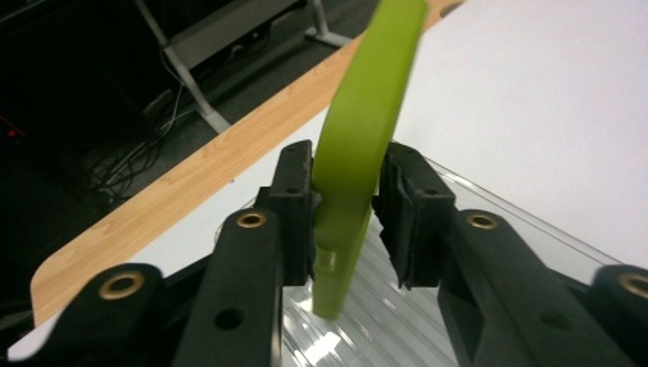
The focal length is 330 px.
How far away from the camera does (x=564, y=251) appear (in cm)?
18.4

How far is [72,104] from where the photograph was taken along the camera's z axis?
1.292 meters

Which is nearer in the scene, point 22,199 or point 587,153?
point 587,153

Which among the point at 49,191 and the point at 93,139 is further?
the point at 93,139

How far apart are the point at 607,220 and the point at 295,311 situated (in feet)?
0.617

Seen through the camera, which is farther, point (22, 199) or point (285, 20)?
point (285, 20)

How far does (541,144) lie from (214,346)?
25.8cm

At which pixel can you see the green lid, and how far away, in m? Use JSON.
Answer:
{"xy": [367, 130], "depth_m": 0.088}

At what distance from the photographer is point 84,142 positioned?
4.697 feet

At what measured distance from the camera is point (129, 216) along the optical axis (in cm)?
32.8

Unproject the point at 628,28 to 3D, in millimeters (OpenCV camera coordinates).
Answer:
(265, -135, 287)

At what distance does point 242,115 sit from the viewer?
60.07 inches

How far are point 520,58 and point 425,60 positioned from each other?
84 millimetres

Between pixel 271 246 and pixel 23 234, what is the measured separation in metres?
1.347

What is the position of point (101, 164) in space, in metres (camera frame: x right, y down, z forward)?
(-1.097, -0.096, 1.625)

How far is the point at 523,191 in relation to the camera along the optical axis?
214 millimetres

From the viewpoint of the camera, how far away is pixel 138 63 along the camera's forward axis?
144.2cm

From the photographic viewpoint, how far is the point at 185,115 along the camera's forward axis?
5.634 feet

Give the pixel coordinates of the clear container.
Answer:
(367, 328)
